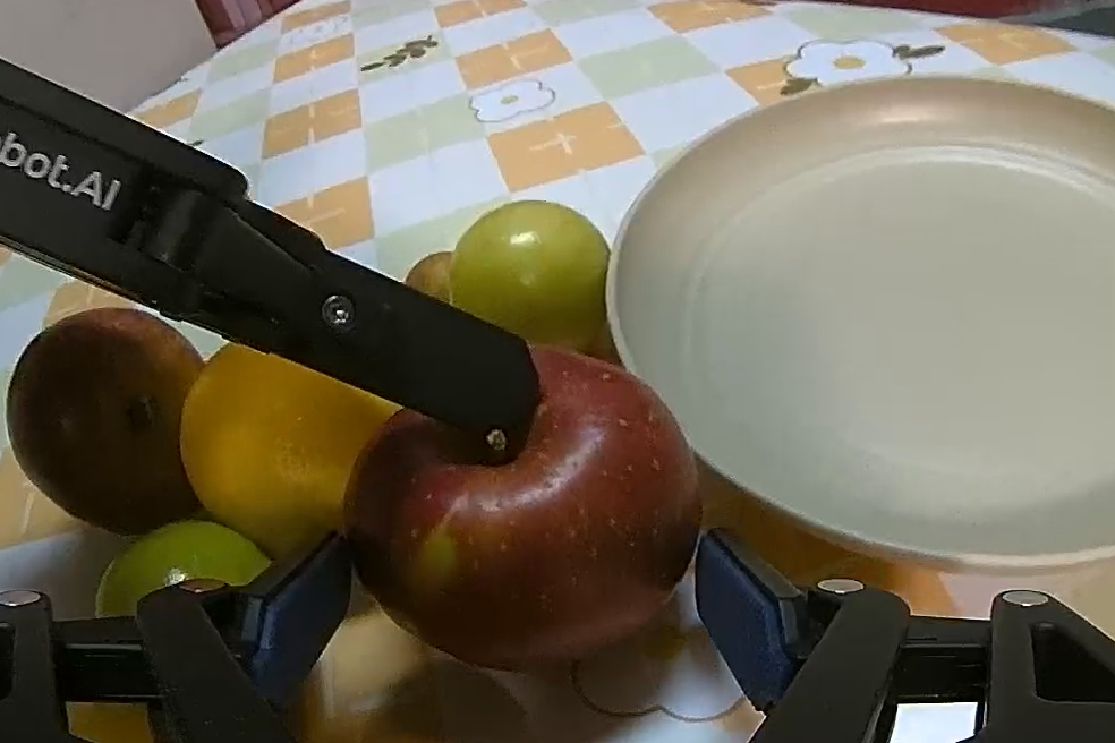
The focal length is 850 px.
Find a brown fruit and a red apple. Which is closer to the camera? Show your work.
Brown fruit: pixel (101, 386), depth ~ 19.9 cm
Red apple: pixel (536, 560), depth ~ 12.4 cm
Depths: 12.4 < 19.9
Closer to the camera: red apple
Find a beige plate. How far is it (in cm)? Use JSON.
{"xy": [958, 319], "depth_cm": 20.8}
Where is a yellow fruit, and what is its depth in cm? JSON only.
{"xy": [271, 437], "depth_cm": 18.2}
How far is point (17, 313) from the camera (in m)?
0.361
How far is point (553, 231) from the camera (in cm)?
21.9
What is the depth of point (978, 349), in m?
0.199
